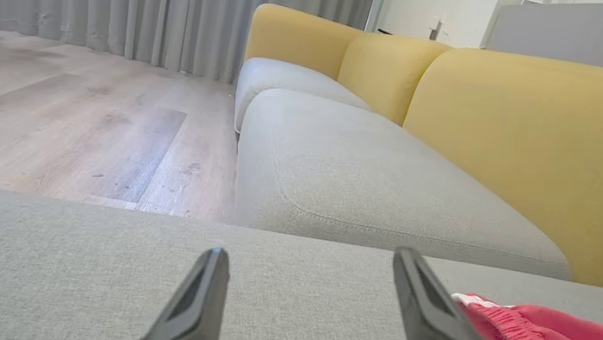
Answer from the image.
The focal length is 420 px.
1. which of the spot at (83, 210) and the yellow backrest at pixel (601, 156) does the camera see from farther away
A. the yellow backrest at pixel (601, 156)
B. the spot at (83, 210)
A.
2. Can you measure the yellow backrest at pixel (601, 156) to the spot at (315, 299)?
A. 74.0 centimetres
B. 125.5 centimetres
A.
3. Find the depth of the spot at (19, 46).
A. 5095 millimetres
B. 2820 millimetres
B.
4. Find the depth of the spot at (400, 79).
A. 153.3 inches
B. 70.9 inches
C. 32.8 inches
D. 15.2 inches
B.
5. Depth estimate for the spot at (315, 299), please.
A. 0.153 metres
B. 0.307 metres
B.
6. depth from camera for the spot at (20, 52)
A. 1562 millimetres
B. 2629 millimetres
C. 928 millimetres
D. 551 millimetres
B.
